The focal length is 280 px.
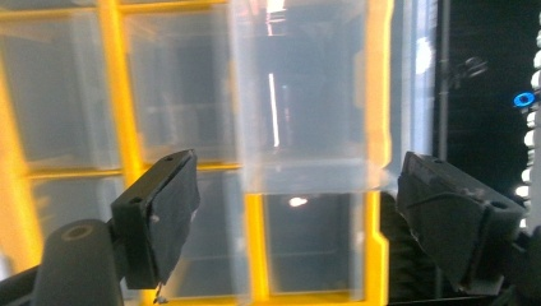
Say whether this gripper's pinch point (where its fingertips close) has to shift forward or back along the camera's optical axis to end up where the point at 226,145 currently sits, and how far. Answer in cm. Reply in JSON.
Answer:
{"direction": "forward", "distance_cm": 10.5}

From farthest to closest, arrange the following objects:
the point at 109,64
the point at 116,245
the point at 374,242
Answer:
the point at 374,242 > the point at 109,64 > the point at 116,245

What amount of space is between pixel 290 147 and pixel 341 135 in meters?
0.041

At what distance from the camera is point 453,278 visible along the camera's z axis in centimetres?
7.4

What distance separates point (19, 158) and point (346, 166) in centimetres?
26.0

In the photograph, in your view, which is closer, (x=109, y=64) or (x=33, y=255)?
(x=109, y=64)

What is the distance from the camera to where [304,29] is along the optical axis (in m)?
0.206

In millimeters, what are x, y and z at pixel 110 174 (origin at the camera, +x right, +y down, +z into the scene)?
(-126, 17, 217)

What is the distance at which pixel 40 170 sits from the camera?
22.3cm

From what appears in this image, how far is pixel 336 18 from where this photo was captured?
0.203 metres

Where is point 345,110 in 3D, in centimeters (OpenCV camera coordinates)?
(5.8, -3.3, 21.5)

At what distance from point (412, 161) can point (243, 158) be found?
145mm

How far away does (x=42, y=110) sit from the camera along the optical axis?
0.707 ft

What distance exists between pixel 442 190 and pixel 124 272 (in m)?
0.086

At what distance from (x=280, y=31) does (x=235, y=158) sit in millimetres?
102

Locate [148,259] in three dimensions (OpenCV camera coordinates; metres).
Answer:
(-0.030, 0.026, 0.067)

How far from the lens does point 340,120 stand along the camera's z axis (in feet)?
0.709

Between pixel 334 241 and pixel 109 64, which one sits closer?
pixel 109 64

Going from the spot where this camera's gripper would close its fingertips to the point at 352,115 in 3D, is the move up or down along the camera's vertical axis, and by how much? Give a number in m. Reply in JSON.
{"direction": "up", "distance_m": 0.035}

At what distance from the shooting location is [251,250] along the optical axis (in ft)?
0.767

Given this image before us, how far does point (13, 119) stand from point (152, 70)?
11.7cm

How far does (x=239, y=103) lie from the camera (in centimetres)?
21.0

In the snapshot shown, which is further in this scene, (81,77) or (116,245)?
(81,77)

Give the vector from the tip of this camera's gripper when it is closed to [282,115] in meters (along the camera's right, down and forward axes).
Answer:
(0.001, -0.036, 0.104)

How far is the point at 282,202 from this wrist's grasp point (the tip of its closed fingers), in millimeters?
127

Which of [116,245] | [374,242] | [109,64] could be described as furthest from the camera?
[374,242]

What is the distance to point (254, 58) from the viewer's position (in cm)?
20.7
